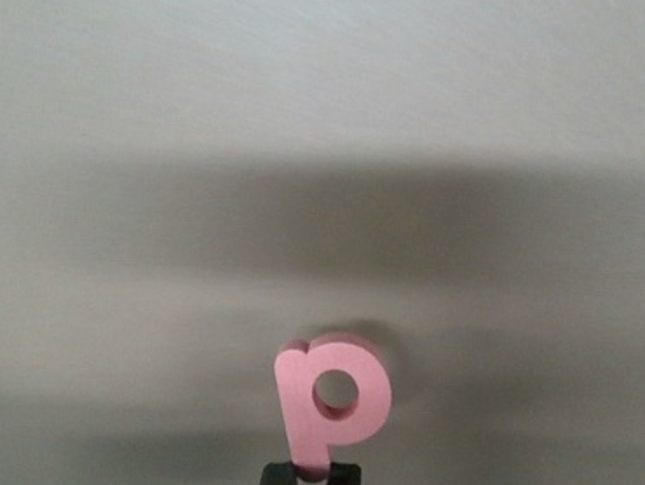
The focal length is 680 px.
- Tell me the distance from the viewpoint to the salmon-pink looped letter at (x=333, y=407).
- 17.5 cm
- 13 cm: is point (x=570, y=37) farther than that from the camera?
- yes
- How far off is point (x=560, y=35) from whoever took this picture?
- 16.0 cm
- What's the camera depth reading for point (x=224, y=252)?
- 17.7 cm
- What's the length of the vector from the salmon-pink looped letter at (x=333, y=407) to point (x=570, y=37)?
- 10.9 cm
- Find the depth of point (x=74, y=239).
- 17.9 cm
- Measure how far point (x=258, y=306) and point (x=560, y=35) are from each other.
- 10.2 cm
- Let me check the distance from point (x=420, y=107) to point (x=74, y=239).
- 9.6 cm
